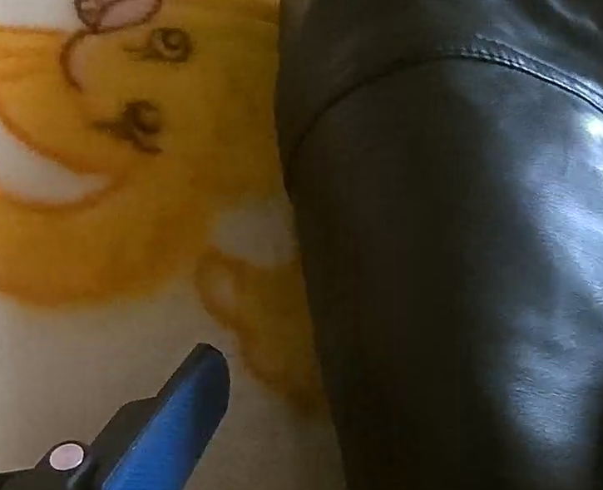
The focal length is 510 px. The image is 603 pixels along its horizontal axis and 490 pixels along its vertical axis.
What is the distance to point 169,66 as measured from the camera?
0.688 ft

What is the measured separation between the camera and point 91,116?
184 mm

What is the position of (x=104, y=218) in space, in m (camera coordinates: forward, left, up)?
(0.165, 0.067, 0.008)

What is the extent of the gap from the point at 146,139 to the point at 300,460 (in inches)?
4.89

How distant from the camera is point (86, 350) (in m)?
0.141

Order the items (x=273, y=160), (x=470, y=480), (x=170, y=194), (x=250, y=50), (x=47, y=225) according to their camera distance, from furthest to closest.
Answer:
(x=250, y=50) > (x=273, y=160) > (x=170, y=194) > (x=47, y=225) > (x=470, y=480)

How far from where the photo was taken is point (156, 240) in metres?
0.167

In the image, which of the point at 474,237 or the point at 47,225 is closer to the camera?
the point at 474,237

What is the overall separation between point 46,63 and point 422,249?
17.7 cm

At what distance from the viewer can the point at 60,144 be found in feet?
0.568

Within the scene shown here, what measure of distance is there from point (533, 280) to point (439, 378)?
0.096 ft

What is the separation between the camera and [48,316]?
0.142 m

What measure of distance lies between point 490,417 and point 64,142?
16.6 centimetres

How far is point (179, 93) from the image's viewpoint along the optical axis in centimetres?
20.3

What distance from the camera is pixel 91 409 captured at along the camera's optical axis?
0.433 ft

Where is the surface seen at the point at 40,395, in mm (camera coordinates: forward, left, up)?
(129, 77, -43)

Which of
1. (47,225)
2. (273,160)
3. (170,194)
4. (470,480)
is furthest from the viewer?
(273,160)

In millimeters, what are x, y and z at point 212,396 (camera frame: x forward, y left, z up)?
(113, 22, -34)

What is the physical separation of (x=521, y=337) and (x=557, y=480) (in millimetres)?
31

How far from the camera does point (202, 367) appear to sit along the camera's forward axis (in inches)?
4.31

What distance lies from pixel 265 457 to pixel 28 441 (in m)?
0.069

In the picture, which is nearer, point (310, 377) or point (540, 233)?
point (540, 233)

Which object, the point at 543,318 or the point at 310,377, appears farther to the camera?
the point at 310,377
